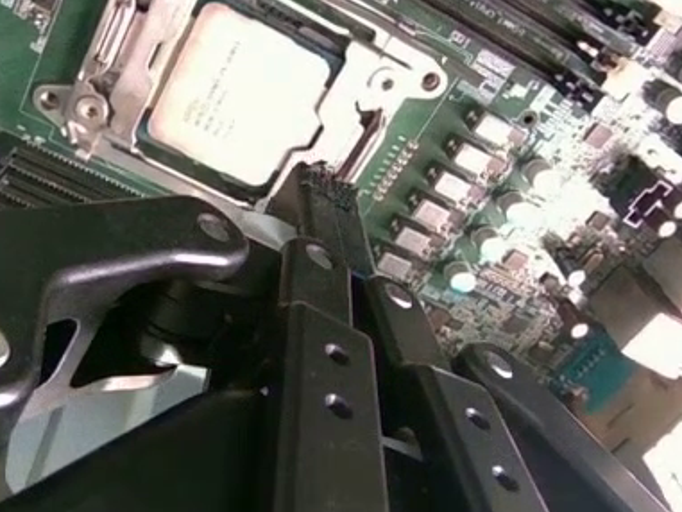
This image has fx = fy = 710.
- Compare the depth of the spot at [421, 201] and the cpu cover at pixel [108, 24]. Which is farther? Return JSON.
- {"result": "spot at [421, 201]"}
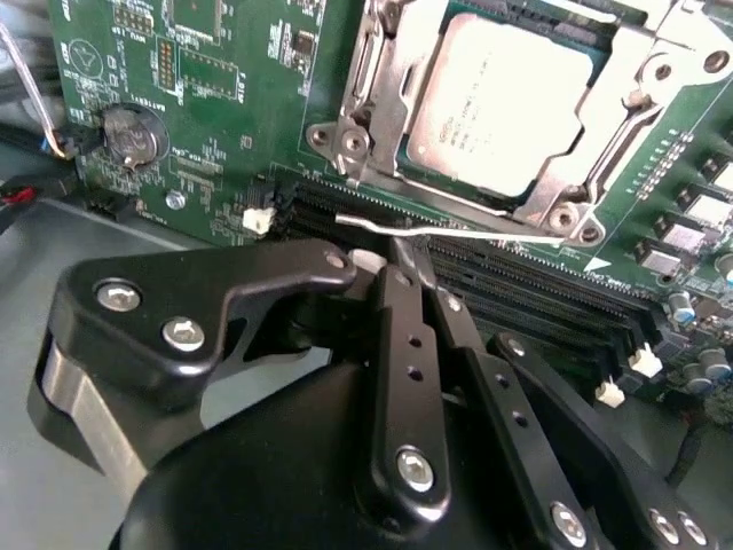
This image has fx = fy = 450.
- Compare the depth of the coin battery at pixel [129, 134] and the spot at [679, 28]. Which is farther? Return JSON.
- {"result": "coin battery at pixel [129, 134]"}
